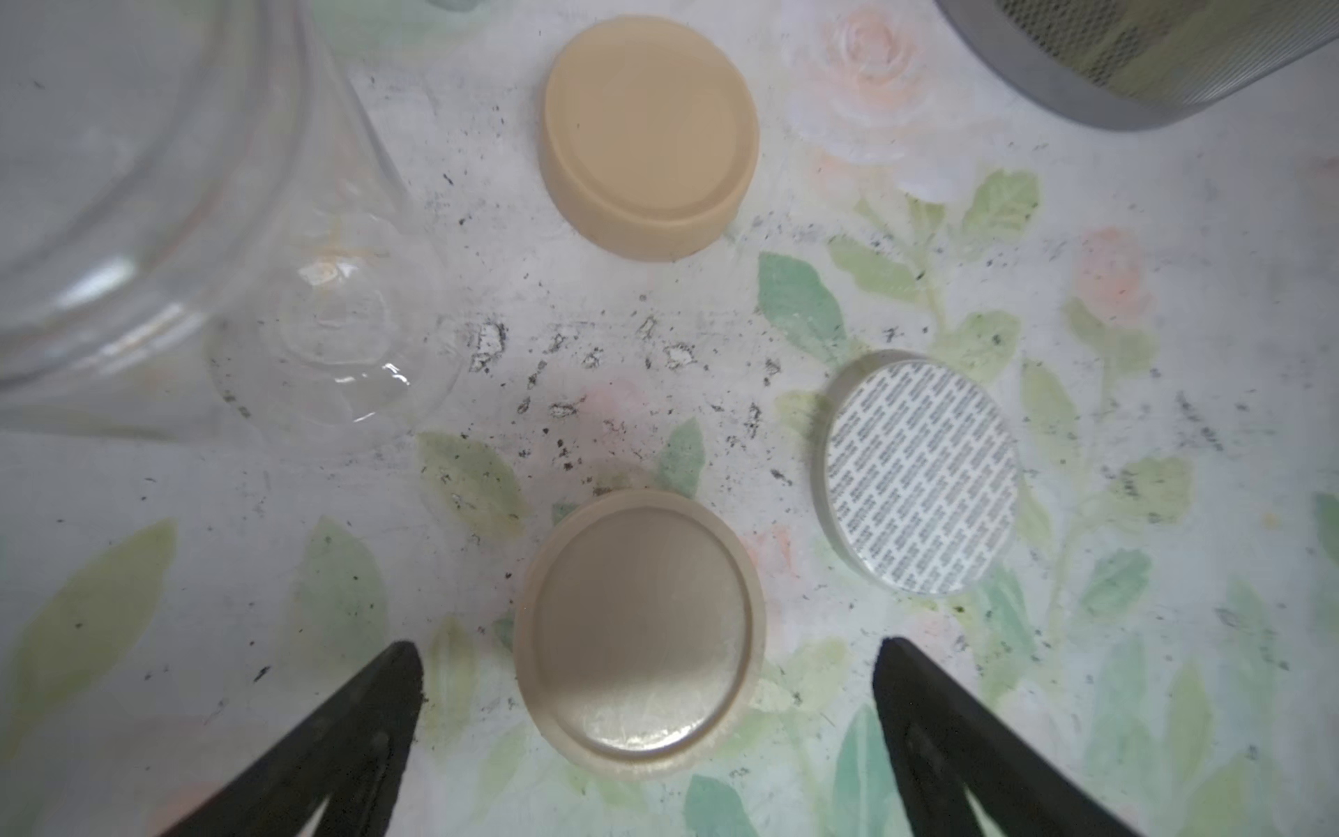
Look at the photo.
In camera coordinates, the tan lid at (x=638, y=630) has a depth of 141 millimeters.
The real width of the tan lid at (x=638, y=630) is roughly 76 millimeters.
